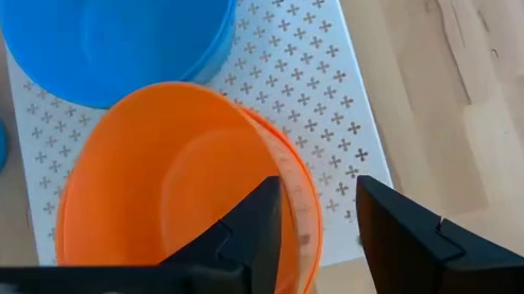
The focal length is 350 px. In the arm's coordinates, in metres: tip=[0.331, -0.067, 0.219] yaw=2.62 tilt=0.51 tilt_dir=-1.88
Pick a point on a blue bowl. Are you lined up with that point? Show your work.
Blue bowl: at (117, 12)
Spot straight below the gripper: (332, 191)
Error right in the picture ≈ -0.128 m
Error up in the picture ≈ 0.108 m
Picture right, in the arm's axes = (cos(yaw), sin(yaw)) = (cos(2.62), sin(2.62)) = (-0.867, 0.498)
Picture up, in the arm's axes = (-sin(yaw), cos(yaw)) = (-0.498, -0.867)
Move = error right × picture right + error up × picture up = -0.128 × (-0.867, 0.498) + 0.108 × (-0.498, -0.867) = (0.057, -0.157) m
Goal = tip + move = (0.331, -0.067) + (0.057, -0.157) = (0.388, -0.224) m
Length of the move = √(0.057² + (-0.157)²) = 0.167 m
Lined up (within 0.02 m)? 0.167 ≥ 0.02, so no
